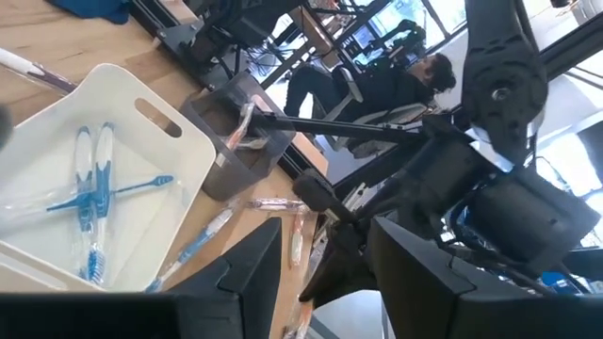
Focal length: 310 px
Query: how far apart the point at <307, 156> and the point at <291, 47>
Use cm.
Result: 245.9 cm
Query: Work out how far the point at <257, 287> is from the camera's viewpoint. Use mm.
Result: 68 mm
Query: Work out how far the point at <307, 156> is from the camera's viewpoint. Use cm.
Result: 69.5 cm
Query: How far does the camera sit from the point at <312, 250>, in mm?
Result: 527 mm
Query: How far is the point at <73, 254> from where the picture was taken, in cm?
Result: 25.4 cm
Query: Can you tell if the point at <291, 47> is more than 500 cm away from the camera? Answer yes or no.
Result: No
